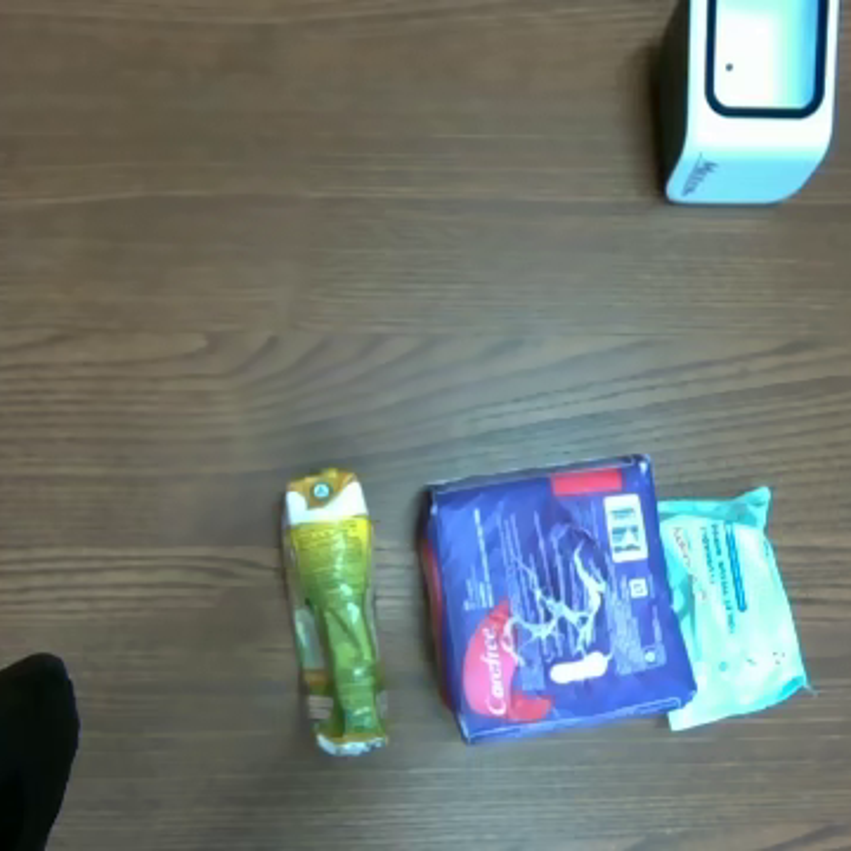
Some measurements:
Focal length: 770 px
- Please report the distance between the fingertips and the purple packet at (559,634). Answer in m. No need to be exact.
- Close to 0.29 m.
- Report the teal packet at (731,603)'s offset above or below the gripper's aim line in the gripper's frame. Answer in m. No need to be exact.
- Move 0.20 m down.
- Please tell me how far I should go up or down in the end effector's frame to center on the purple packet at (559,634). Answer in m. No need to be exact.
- It's 0.18 m down in the gripper's frame.
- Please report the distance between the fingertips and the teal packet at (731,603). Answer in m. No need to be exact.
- Close to 0.36 m.
